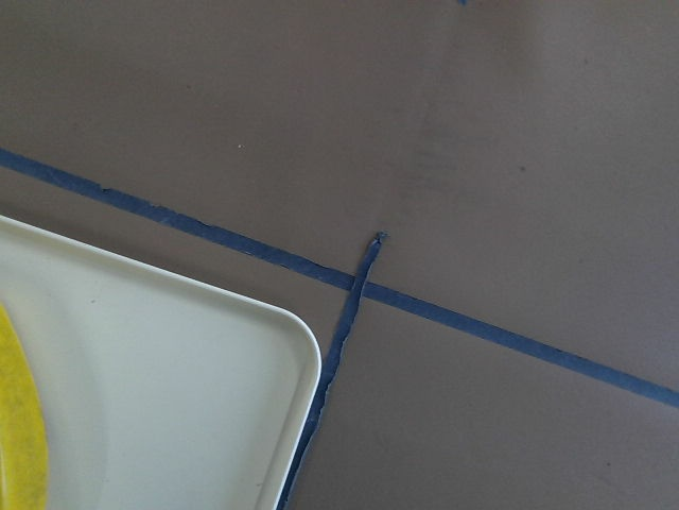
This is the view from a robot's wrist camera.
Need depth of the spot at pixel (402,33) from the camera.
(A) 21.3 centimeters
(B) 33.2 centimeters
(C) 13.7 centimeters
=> B
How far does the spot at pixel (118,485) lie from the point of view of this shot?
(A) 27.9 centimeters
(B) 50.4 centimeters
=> A
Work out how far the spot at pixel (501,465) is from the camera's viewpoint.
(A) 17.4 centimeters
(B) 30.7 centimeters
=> B
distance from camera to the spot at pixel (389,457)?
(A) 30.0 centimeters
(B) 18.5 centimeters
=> A
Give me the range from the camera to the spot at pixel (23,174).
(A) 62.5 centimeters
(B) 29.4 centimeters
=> B
